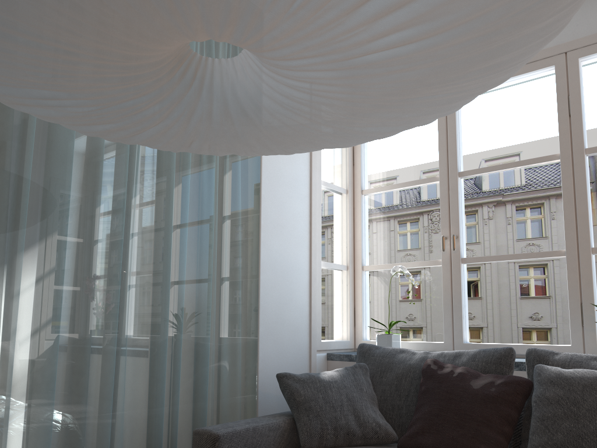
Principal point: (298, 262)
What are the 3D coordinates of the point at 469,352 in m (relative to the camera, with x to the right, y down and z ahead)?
(0.81, 0.42, 2.44)

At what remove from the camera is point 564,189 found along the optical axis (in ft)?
9.06

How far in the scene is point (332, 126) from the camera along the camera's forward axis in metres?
1.25

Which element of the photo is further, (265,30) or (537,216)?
(537,216)

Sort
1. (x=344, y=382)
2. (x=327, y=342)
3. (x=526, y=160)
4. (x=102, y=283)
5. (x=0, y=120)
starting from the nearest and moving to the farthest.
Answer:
(x=0, y=120) < (x=102, y=283) < (x=344, y=382) < (x=526, y=160) < (x=327, y=342)

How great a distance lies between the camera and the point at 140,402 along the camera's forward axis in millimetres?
2170

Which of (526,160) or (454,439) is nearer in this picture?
(454,439)

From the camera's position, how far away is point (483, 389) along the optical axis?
2.16m

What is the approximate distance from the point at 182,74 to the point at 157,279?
1339 mm

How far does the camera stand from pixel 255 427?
7.17 feet

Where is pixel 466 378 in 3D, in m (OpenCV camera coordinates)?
(0.73, 0.50, 2.25)

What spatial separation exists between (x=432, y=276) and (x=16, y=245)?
63.1 meters

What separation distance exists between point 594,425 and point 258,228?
1.79m

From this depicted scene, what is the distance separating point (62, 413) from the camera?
75.1 inches

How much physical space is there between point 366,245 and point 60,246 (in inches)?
1559

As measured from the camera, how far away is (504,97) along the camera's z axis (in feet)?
89.1

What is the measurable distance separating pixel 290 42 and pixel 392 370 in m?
1.97

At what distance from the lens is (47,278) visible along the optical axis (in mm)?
1903

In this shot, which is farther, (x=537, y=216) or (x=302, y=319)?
(x=537, y=216)

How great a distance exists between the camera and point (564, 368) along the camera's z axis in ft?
6.98

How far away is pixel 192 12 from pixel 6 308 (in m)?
1.41

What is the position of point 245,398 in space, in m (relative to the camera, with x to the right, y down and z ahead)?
(-0.27, 0.70, 2.65)

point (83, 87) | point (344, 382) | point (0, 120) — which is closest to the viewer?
point (83, 87)
